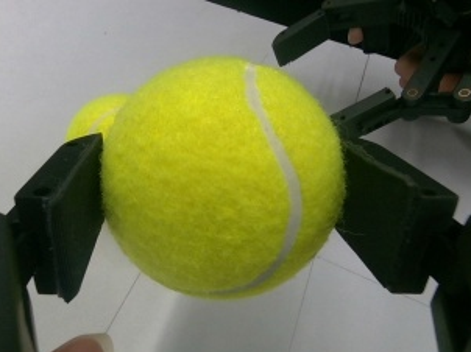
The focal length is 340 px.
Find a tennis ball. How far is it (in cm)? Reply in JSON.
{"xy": [223, 167], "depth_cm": 7.8}
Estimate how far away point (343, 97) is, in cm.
30.8
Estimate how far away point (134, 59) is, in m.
0.309
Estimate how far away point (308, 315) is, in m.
0.193
